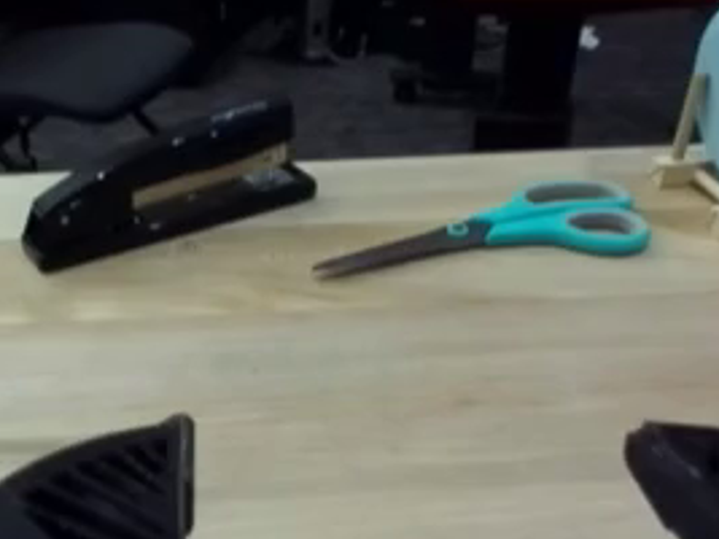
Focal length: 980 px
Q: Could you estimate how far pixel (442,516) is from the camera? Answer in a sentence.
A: The distance between the lens and pixel (442,516) is 383 mm.
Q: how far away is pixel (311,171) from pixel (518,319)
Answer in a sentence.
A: Measured in 3D, the distance from pixel (518,319) to pixel (311,171) is 174 mm.
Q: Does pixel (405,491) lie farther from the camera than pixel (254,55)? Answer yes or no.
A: no
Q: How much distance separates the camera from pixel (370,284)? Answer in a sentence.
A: The camera sees pixel (370,284) at a depth of 507 mm.
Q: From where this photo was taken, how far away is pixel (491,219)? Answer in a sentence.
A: The camera is separated from pixel (491,219) by 552 mm.
